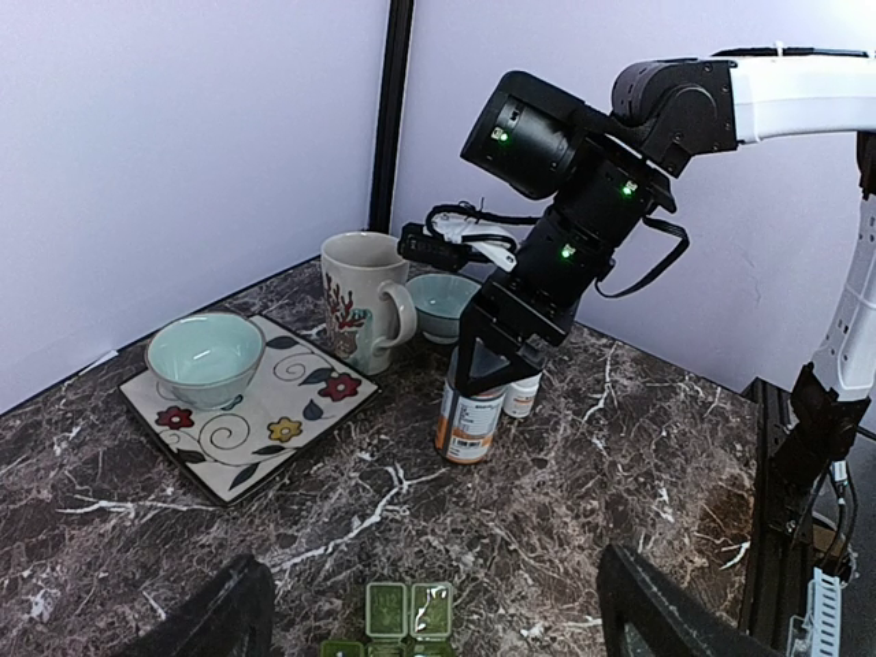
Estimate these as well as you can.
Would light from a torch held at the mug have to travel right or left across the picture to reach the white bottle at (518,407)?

right

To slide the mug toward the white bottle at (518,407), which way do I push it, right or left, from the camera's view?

right

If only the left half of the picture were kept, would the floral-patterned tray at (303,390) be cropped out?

no

